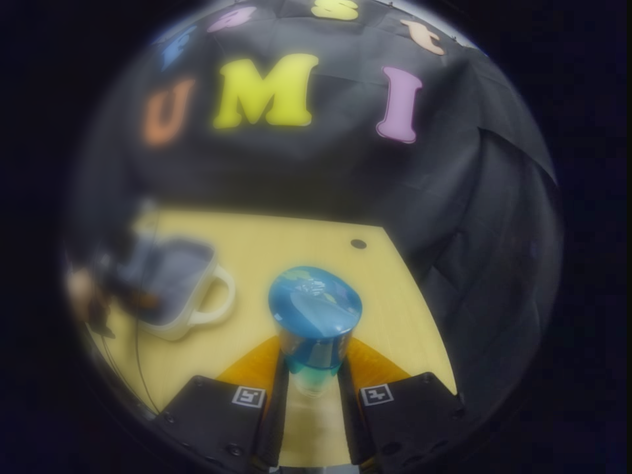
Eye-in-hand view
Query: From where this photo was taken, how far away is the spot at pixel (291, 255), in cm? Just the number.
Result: 59.3
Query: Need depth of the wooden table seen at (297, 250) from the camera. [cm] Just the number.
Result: 61.8
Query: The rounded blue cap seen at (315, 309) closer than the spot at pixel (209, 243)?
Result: Yes.
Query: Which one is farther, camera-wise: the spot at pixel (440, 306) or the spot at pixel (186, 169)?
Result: spot at pixel (440, 306)
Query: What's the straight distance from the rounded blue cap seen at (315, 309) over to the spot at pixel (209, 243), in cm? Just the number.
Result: 46.2
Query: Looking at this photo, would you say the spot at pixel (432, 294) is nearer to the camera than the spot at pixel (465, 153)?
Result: No.
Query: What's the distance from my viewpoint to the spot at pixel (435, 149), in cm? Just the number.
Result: 64.9
